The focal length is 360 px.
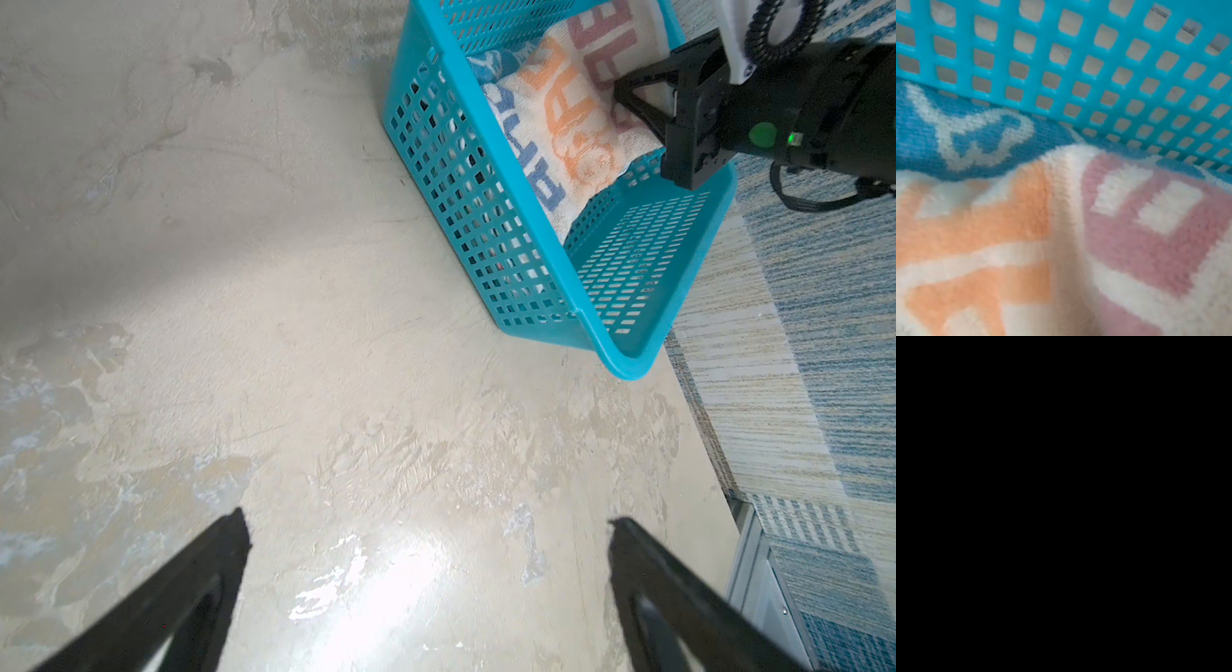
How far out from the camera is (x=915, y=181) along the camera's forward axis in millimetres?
119

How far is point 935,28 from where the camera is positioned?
12.7 centimetres

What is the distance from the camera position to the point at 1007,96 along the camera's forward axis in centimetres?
15.0

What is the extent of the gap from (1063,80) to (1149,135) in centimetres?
4.5

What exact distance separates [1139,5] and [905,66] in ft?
0.269

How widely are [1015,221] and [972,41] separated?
0.187 feet

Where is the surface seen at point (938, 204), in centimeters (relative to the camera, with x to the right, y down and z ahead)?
(-3.2, 1.0, 11.2)

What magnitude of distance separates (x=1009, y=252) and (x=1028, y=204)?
1.3 cm

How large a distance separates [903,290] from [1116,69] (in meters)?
0.087

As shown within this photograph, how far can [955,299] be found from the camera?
10.7 centimetres

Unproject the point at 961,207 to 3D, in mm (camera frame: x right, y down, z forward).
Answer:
(-26, 11, 110)

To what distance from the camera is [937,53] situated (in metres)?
0.137

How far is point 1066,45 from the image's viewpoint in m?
0.121

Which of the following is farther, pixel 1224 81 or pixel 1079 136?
pixel 1079 136

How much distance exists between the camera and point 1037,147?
0.148 m

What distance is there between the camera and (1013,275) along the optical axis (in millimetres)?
100

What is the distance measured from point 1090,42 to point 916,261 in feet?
0.247

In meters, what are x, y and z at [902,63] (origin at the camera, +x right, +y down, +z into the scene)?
(-0.048, -0.030, 0.143)

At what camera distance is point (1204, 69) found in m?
0.125
